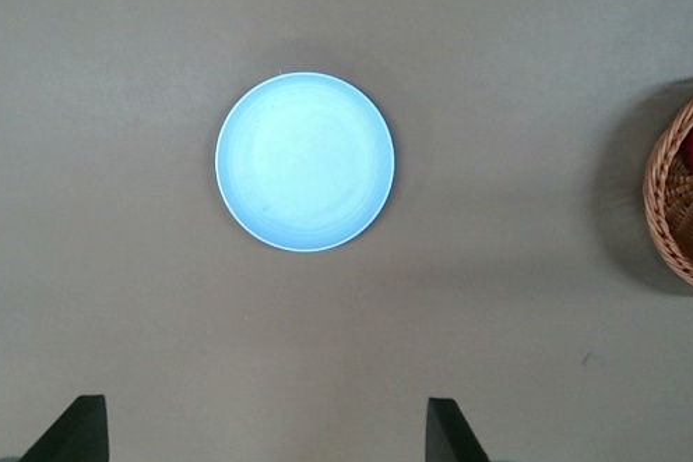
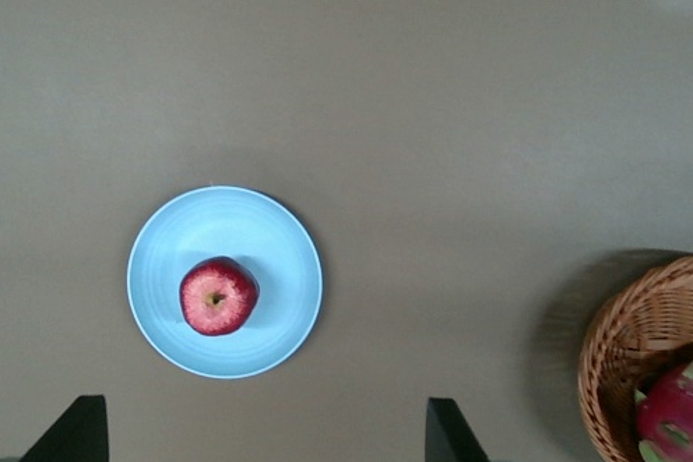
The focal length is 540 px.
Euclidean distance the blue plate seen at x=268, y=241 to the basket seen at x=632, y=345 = 15 inches
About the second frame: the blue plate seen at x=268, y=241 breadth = 8 inches
